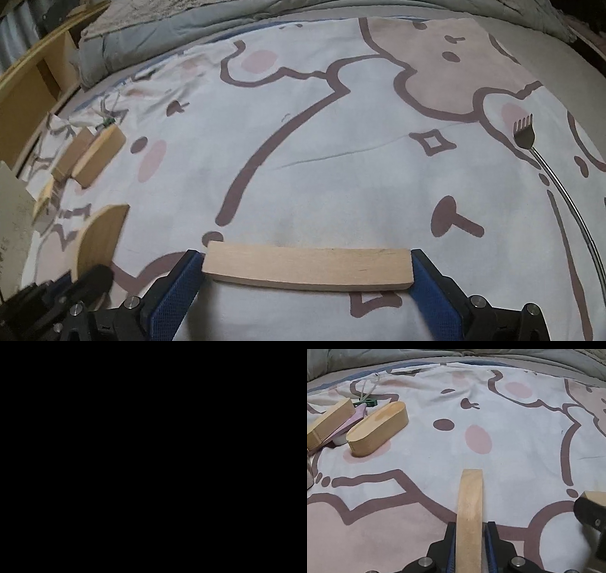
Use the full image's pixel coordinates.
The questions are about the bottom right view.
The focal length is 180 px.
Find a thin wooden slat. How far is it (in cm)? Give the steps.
Pixel: (470, 530)
Edge pixels: (455, 532), (481, 532)
Size in pixels = 481 - 455 = 26 px
Physical size ≈ 1.7 cm
Distance from the camera = focal length · physical size / size in pixels = 180 · 1.7 / 26 = 11.8 cm
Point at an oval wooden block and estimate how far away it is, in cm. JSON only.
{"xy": [379, 429], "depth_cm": 17.2}
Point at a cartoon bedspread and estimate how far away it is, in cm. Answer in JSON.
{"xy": [515, 434], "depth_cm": 19.9}
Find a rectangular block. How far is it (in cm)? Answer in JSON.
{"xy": [326, 426], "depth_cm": 16.4}
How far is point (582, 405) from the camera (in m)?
0.290
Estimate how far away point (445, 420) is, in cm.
20.7
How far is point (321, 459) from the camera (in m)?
0.162
